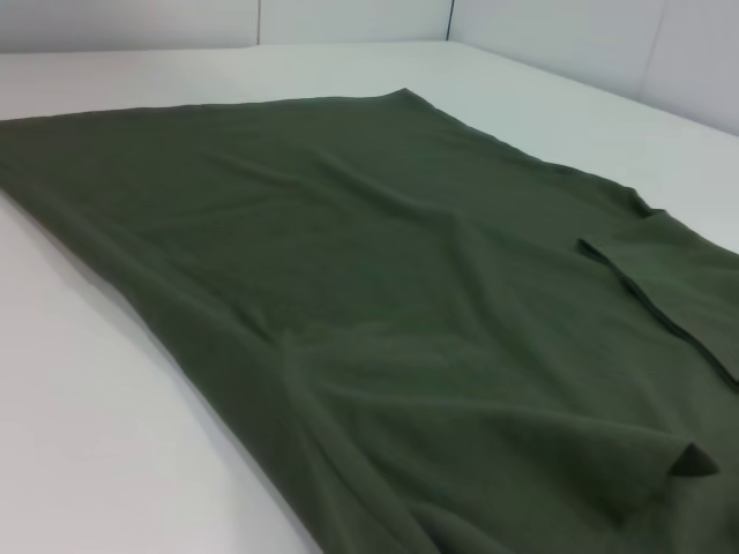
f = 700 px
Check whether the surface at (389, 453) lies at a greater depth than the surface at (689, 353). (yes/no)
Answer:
no
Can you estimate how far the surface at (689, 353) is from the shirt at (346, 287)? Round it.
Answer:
8 inches
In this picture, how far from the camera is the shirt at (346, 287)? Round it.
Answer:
18 inches
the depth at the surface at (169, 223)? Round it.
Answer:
20 inches
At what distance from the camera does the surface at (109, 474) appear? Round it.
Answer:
11 inches
